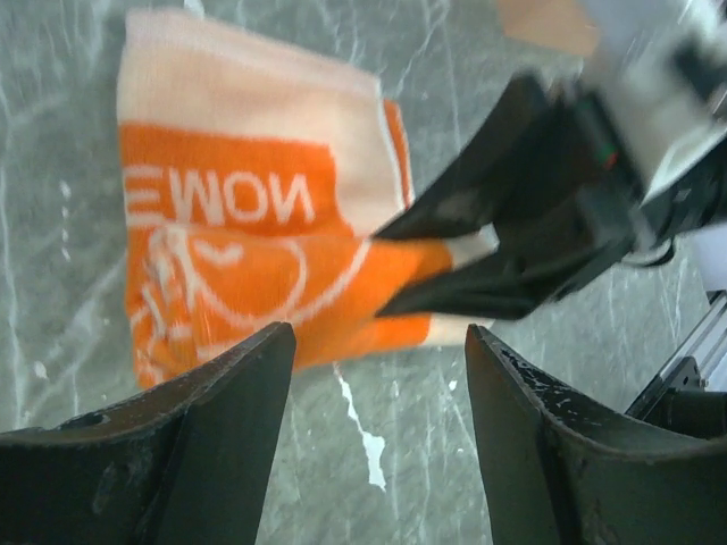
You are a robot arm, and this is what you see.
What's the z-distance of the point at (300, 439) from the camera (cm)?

28.0 cm

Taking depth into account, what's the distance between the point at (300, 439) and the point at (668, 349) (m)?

0.491 m

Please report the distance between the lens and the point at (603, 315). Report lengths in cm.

48.8 cm

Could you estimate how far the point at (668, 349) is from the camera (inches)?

22.1 in

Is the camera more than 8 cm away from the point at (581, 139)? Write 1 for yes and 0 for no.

1

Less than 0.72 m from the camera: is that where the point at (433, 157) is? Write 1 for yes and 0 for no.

1

